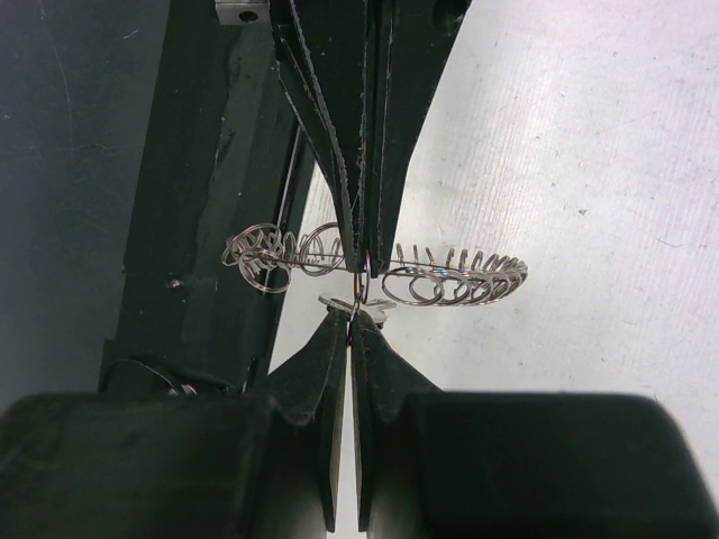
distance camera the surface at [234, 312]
Approximately 398 millimetres.

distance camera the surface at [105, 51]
Approximately 399 millimetres.

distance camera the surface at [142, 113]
Approximately 398 millimetres.

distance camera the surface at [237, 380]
Approximately 402 millimetres.

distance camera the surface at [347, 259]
Approximately 145 millimetres.

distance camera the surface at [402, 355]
Approximately 377 millimetres.

